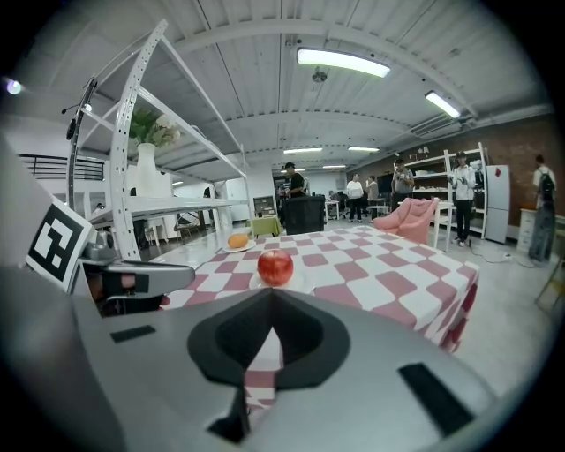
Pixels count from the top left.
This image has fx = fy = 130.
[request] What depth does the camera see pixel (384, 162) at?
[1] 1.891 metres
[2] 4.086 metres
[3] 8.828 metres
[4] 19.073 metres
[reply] 2
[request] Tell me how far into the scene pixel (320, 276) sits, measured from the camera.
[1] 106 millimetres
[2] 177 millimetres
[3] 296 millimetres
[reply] 3
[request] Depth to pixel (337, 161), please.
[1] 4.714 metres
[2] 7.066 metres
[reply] 1
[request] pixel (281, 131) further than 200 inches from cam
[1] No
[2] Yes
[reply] 1
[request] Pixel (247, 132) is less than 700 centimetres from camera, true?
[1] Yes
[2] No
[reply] 1
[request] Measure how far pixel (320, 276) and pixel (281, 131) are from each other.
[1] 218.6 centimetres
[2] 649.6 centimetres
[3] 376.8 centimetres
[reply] 3
